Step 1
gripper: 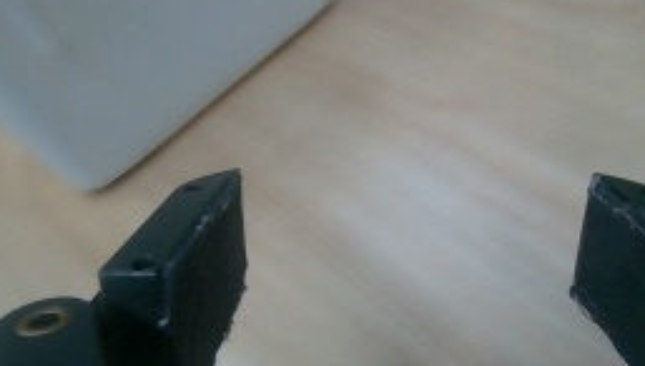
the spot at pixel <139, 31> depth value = 21 cm
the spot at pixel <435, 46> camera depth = 24 cm
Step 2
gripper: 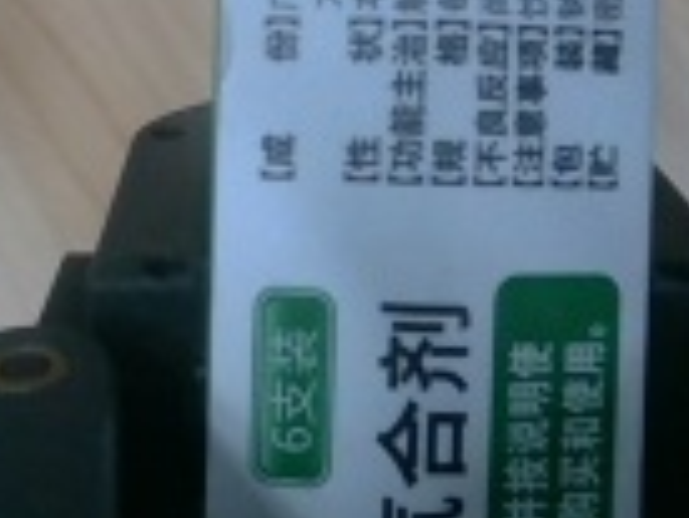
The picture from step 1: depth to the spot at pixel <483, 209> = 19 cm
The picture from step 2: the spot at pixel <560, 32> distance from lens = 7 cm
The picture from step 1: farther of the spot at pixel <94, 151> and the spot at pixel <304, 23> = the spot at pixel <304, 23>
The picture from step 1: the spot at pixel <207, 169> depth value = 23 cm
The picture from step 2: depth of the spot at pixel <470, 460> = 7 cm
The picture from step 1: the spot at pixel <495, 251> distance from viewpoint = 18 cm
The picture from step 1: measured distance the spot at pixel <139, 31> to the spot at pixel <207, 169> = 6 cm
